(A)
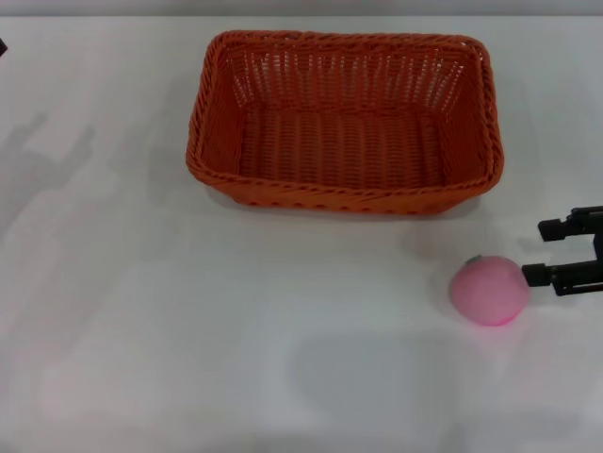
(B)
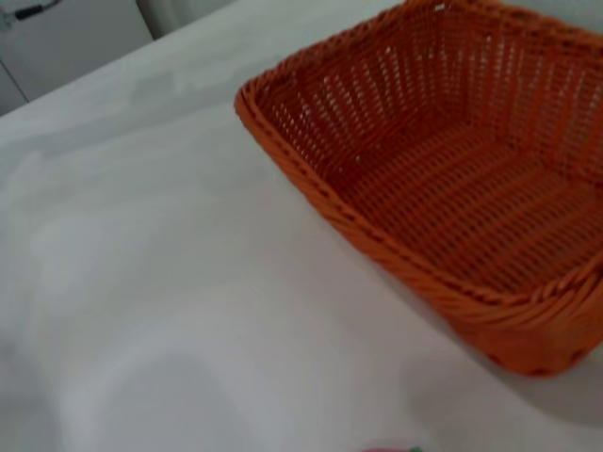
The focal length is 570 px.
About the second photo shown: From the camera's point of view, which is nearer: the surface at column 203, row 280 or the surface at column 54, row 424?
the surface at column 54, row 424
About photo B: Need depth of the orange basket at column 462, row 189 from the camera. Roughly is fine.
16 in
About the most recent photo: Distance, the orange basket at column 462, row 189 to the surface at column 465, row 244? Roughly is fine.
2 in
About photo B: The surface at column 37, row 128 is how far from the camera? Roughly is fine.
28 in
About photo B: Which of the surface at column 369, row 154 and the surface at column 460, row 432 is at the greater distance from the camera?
the surface at column 369, row 154
